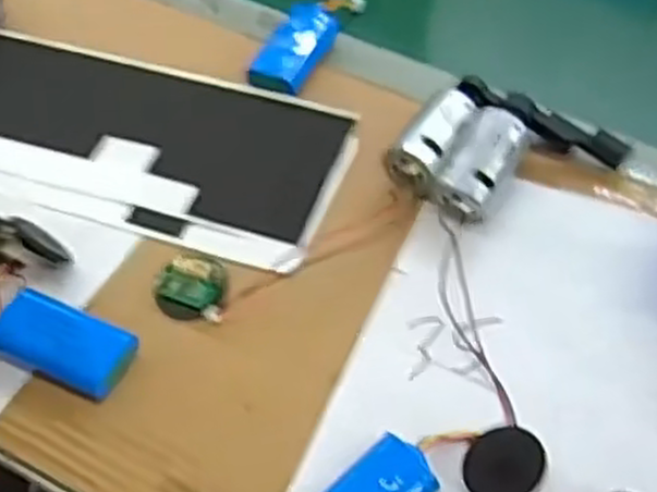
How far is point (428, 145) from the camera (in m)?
0.482
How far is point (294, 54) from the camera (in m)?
0.547
